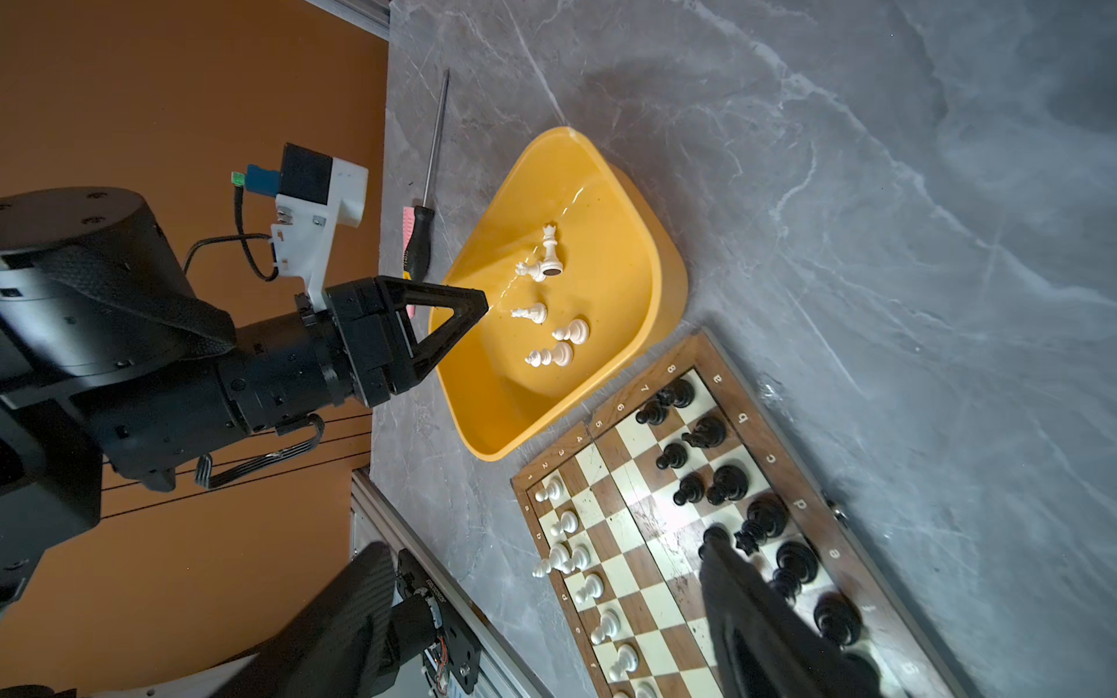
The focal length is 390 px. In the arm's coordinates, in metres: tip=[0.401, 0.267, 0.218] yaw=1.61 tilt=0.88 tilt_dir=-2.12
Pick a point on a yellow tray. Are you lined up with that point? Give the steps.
Yellow tray: pixel (618, 287)
Spot straight below the gripper: (770, 425)
Offset right in the picture ≈ -0.110 m
Offset up in the picture ≈ 0.083 m
Picture right, in the arm's axes = (cos(yaw), sin(yaw)) = (cos(1.61), sin(1.61)) = (-0.039, 0.999)
Picture up, in the arm's axes = (-sin(yaw), cos(yaw)) = (-0.999, -0.039)
Move = offset right * picture right + offset up * picture up = -0.110 * (-0.039, 0.999) + 0.083 * (-0.999, -0.039) = (-0.079, -0.113) m
Target = tip + move = (0.401, 0.267) + (-0.079, -0.113) = (0.322, 0.154) m
Length of the move = sqrt((-0.079)^2 + (-0.113)^2) = 0.138 m
Lined up (within 0.02 m)? 0.138 >= 0.02, so no
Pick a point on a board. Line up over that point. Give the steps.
Board: pixel (637, 534)
Spot straight below the gripper: (770, 425)
Offset right in the picture ≈ -0.088 m
Offset up in the picture ≈ -0.091 m
Picture right, in the arm's axes = (cos(yaw), sin(yaw)) = (cos(1.61), sin(1.61)) = (-0.039, 0.999)
Picture up, in the arm's axes = (-sin(yaw), cos(yaw)) = (-0.999, -0.039)
Move = offset right * picture right + offset up * picture up = -0.088 * (-0.039, 0.999) + (-0.091) * (-0.999, -0.039) = (0.094, -0.084) m
Target = tip + move = (0.401, 0.267) + (0.094, -0.084) = (0.495, 0.183) m
Length of the move = sqrt(0.094^2 + (-0.084)^2) = 0.126 m
Lined up already (within 0.02 m)? 0.126 >= 0.02, so no
